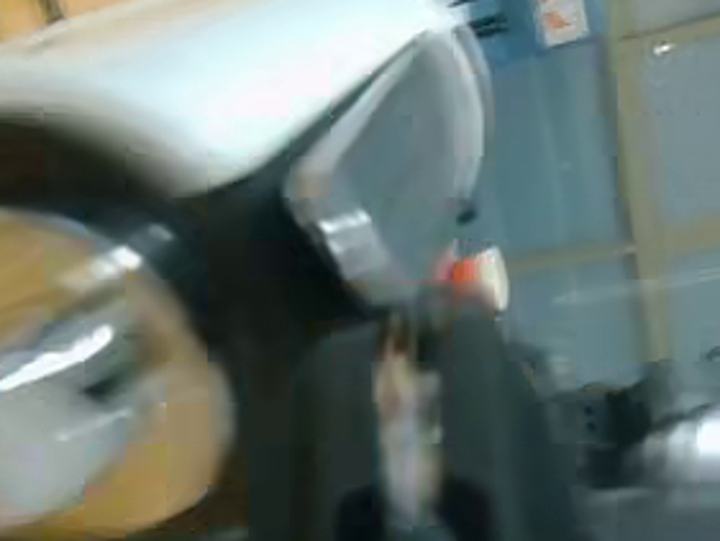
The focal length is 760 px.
sensor-to-point at (260, 388) distance = 13 cm
farther of the point at (211, 73) and the point at (590, 216) = the point at (590, 216)
3D distance between the point at (636, 16) and the point at (260, 388) = 253 cm
depth at the point at (641, 183) = 255 cm
the point at (636, 16) observed depth = 238 cm
